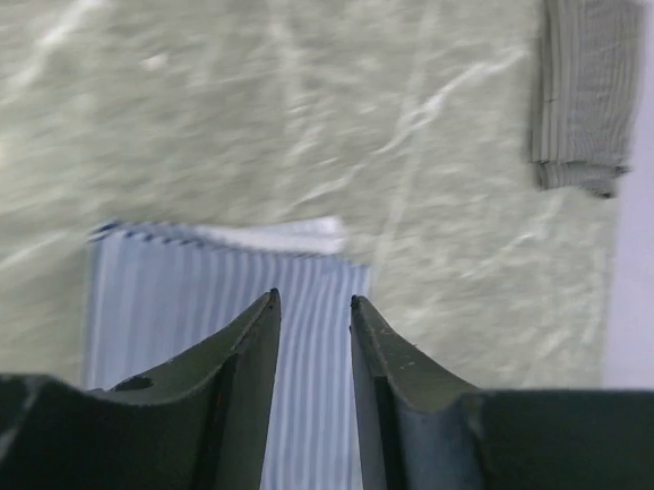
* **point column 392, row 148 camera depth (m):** 0.365
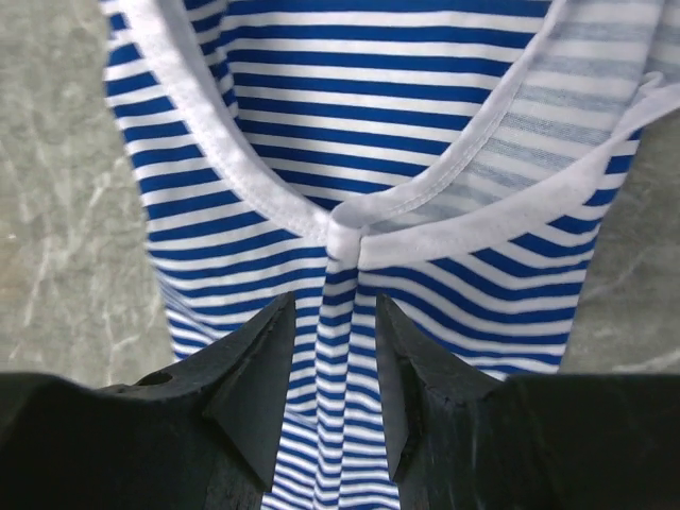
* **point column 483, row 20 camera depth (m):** 0.130
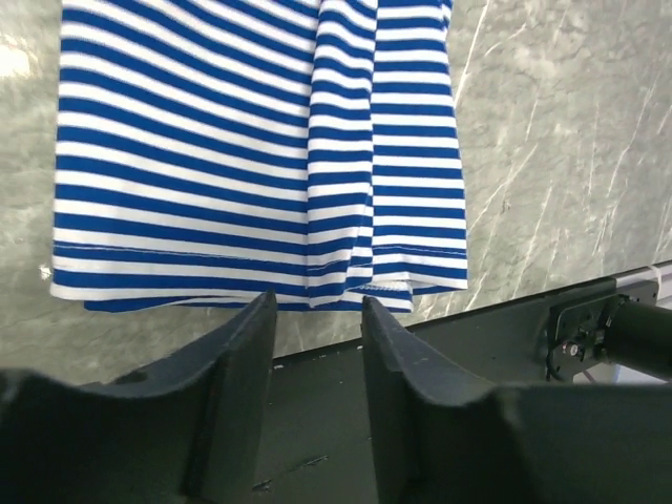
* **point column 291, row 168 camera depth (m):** 0.186
